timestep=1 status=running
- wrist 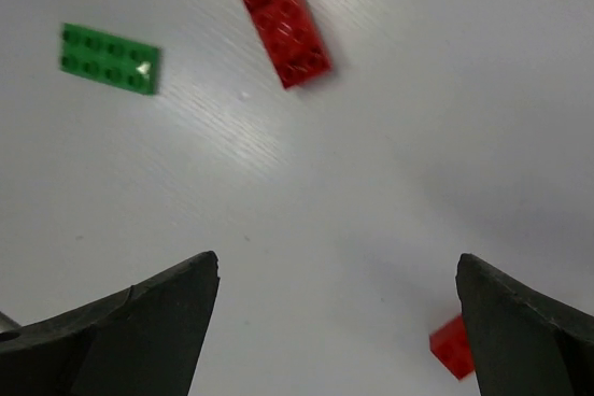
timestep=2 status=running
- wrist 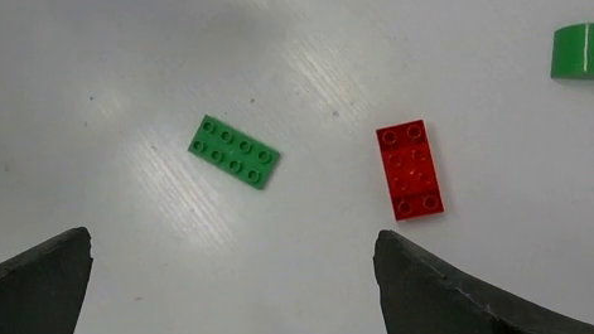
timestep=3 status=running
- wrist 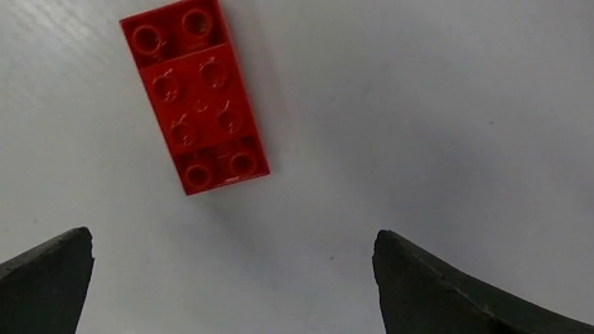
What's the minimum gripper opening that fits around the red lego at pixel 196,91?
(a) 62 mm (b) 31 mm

(b)

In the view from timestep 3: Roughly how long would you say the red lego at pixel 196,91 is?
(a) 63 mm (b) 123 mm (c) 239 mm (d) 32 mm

(a)

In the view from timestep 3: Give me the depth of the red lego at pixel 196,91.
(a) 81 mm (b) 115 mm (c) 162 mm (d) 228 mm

(c)

